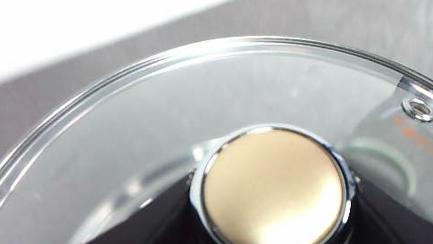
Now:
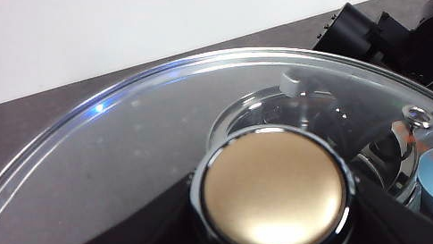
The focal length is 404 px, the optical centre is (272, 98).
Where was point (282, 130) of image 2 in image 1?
moved
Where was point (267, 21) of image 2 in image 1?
[168, 13]
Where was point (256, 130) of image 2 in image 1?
moved
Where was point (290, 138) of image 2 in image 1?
moved
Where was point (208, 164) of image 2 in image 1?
moved
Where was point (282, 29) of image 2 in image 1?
[191, 22]
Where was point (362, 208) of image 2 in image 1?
on the gripper
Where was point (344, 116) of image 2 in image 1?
out of view
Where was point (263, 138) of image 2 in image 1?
moved
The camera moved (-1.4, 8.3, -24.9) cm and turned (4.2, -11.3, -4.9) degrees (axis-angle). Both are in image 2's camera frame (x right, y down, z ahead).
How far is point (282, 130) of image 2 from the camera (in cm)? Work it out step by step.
In image 1: it moved, so can't triangulate
Depth ≈ 11.5 cm
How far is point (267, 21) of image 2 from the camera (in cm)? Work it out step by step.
In image 1: (168, 13)
Lens distortion: small
Corrected for the turn = (168, 13) rotated by (-4.2, 11.3, 4.9) degrees = (257, 41)
Disparity in y = 41 - 21 = 20 px
Pixels from centre = 41 - 98 = -57 px
Depth = (focal length · move down - pixels from centre · move ahead) / disparity = (404 · 8.3 - (-57) · (-24.9)) / 20 = (3353.2 - 1419.3) / 20 = 1933.9 / 20 = 96.7 cm
